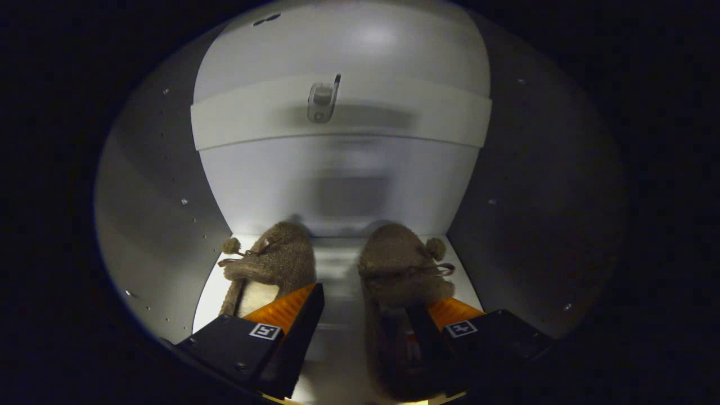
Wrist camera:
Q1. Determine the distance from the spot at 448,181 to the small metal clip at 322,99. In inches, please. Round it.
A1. Roughly 7 inches.

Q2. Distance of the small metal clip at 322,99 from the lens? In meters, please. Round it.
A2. 0.13 meters from the camera.

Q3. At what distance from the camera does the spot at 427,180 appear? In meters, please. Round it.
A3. That's 0.20 meters.

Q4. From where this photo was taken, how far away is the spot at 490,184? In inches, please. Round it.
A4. It's about 6 inches away.

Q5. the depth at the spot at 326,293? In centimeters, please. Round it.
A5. Its depth is about 17 centimeters.

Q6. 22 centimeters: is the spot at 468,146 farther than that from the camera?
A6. no

